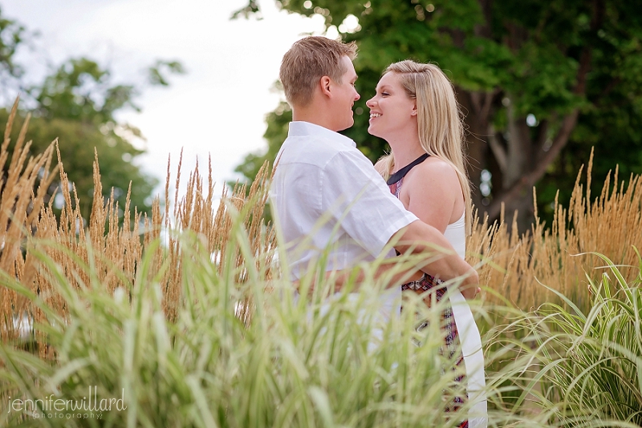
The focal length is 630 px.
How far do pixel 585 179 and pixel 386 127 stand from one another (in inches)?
443

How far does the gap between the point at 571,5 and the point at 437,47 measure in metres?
2.51

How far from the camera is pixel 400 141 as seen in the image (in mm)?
2277

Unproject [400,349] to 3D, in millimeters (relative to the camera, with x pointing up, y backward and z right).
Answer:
(-268, -1241, 157)

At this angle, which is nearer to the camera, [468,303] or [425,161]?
[468,303]

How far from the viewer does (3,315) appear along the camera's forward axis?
5.70 feet

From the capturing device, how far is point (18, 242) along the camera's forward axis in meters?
1.51

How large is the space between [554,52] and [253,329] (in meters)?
9.51

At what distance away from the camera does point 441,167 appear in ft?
6.84

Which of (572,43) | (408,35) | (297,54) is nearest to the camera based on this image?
(297,54)

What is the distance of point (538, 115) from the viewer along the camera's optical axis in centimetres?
904

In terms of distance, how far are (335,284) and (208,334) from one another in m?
0.58

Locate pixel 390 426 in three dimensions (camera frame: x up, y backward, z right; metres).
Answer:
(-0.41, -1.20, 0.13)

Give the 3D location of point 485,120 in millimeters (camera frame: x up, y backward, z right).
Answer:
(1538, -10297, 2699)

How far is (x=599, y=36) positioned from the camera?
10547 mm

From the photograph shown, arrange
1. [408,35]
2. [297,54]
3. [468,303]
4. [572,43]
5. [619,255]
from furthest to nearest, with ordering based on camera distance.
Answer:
1. [572,43]
2. [408,35]
3. [619,255]
4. [297,54]
5. [468,303]

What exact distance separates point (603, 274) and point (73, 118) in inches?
762

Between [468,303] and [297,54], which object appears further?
[297,54]

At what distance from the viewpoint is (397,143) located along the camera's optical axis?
2.29m

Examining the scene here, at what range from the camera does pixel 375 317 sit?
1406mm

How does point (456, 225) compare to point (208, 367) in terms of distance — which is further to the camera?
point (456, 225)

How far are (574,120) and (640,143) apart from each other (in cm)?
213

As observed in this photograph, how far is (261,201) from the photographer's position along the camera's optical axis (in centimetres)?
221
